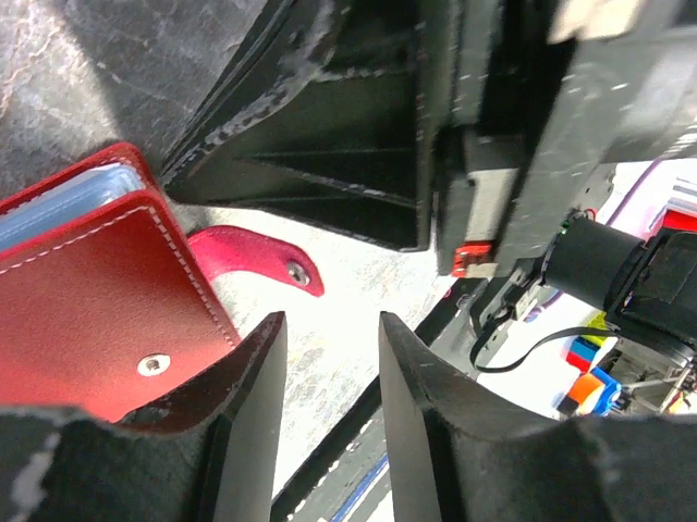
**Question:** I want to know how far the card holder near x=54, y=315 is from the camera.
**Answer:** Roughly 11.2cm.

**Question:** What depth does the camera see the point at x=315, y=176 at?
**Answer:** Roughly 11.7cm.

**Question:** Can you see whether the point at x=475, y=23 or the point at x=289, y=365 is farther from the camera?
**Answer:** The point at x=289, y=365.

**Question:** From where this photo was taken, how far away is the point at x=197, y=350?
**Answer:** Roughly 14.0cm.

**Question:** Range to the point at x=66, y=104?
**Answer:** Roughly 12.1cm.

